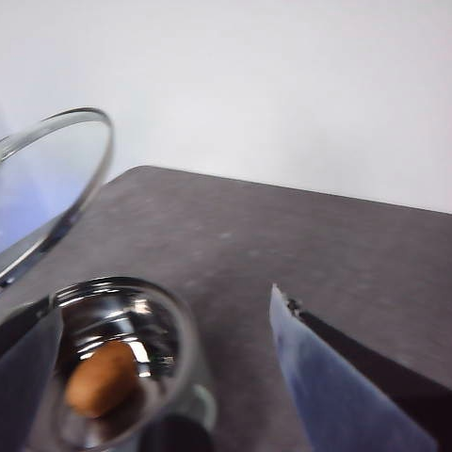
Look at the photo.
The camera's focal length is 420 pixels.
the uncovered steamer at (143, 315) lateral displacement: 1.2 in left.
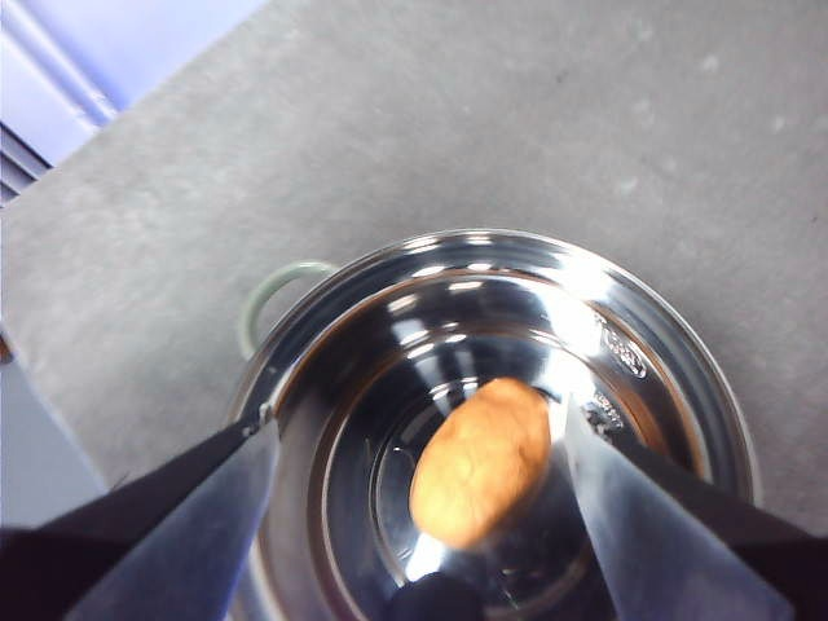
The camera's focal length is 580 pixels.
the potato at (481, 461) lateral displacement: 1.1 in right.
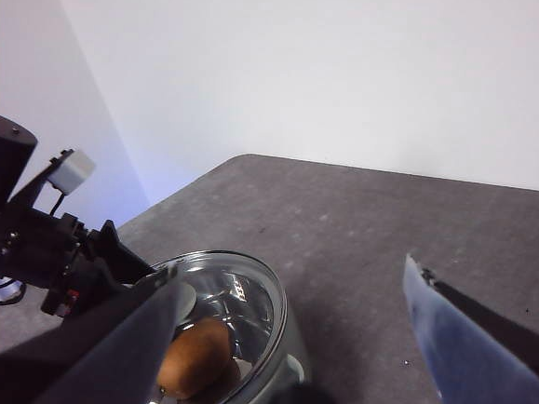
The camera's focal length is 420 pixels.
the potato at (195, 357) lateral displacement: 4.0 in left.
